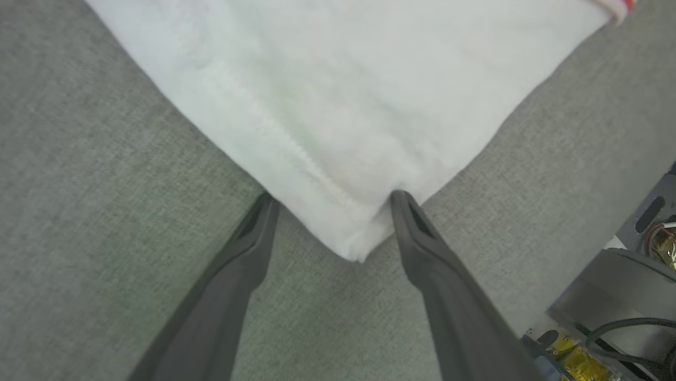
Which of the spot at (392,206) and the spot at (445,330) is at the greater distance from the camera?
The spot at (392,206)
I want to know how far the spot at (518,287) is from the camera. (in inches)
5.0in
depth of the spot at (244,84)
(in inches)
3.2in
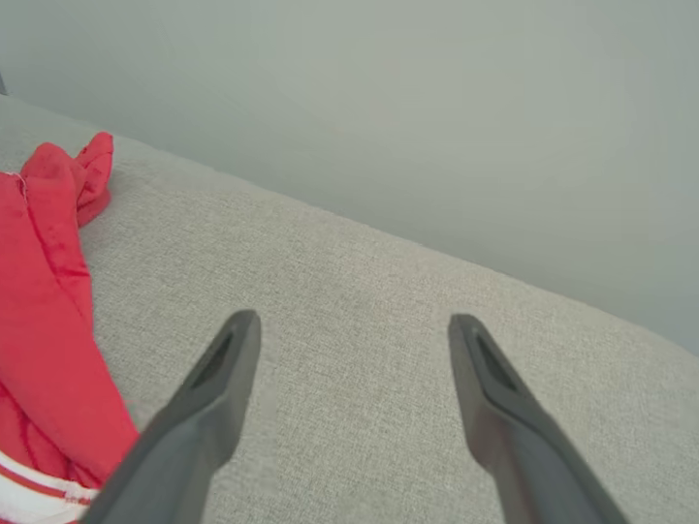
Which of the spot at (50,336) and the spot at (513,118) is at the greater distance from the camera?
The spot at (513,118)
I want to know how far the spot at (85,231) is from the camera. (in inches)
13.7in
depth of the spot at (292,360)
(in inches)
11.9in
